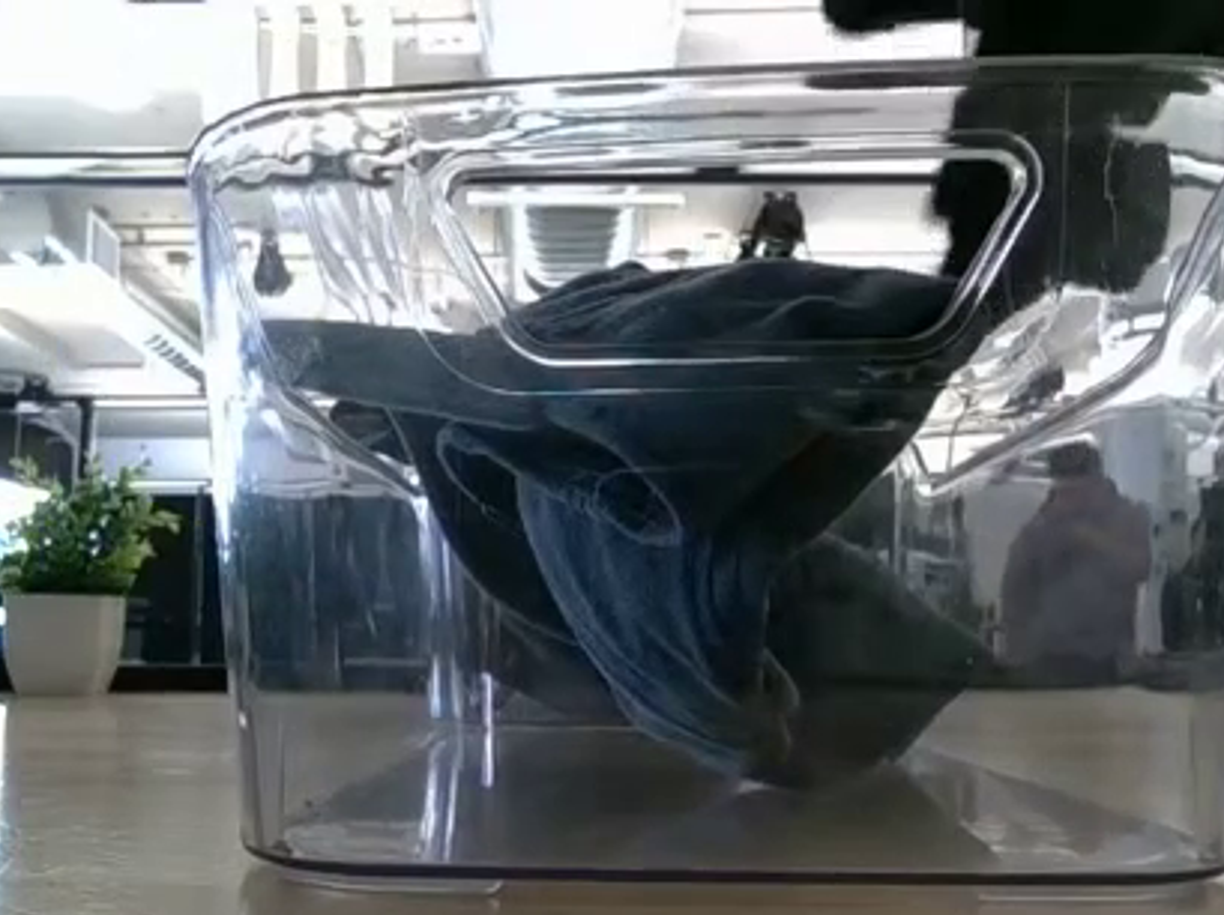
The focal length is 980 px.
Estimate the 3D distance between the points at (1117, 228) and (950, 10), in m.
0.083
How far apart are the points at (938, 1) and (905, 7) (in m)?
0.009
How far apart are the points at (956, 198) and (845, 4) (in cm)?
11.6
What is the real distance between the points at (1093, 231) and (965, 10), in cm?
8.2
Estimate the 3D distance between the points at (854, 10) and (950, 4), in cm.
2.6
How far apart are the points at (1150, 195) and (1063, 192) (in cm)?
2.0
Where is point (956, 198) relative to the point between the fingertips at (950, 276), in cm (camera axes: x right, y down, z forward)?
-0.7, -1.1, -2.1
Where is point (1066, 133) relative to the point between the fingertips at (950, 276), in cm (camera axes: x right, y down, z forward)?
1.2, -2.2, -2.7
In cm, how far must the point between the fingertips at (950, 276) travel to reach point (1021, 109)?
3.7
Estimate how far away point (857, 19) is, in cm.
28.7
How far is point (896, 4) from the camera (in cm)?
28.0
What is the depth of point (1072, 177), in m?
0.254
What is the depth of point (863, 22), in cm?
28.8
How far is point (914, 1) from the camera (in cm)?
27.8
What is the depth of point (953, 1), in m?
0.275
